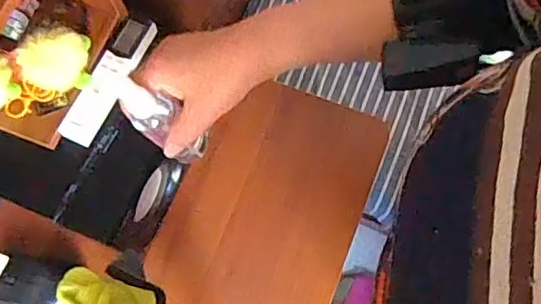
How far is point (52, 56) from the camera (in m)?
0.566
